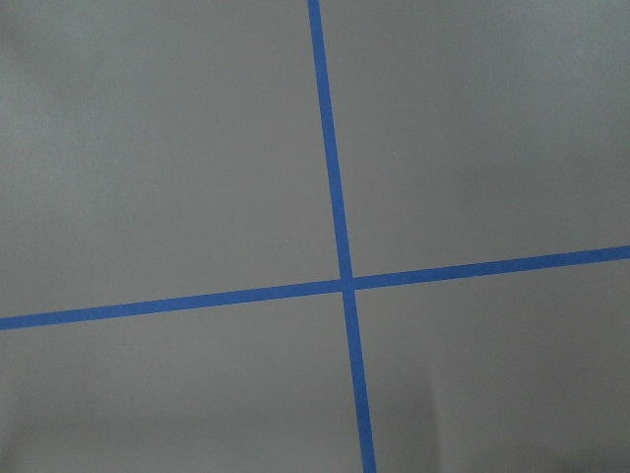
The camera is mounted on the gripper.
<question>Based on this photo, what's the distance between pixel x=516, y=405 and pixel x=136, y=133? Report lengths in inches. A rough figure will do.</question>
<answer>15 in</answer>
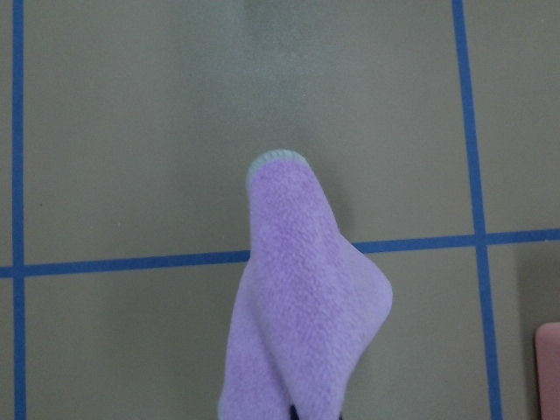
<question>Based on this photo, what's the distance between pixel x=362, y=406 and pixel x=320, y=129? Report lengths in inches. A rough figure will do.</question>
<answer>9 in</answer>
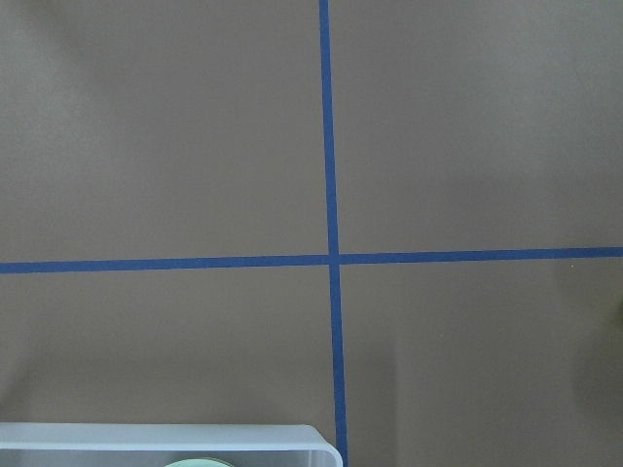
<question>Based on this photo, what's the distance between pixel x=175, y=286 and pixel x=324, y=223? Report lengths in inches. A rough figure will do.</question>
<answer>6 in</answer>
